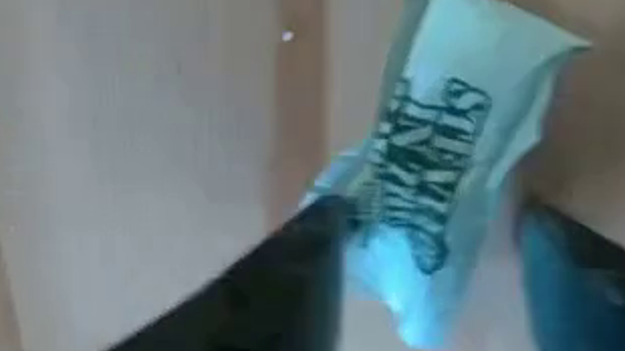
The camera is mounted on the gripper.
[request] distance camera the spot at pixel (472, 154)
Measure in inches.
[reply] It's 3.6in away.
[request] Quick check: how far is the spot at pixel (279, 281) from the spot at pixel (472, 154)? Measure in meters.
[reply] About 0.033m.
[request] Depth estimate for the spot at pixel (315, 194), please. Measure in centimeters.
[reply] Looks like 10.5cm.
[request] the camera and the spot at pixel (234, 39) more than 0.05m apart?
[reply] Yes.
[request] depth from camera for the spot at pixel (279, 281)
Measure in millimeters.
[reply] Roughly 77mm from the viewpoint.
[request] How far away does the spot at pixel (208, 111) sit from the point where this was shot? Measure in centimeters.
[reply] Approximately 10.9cm.
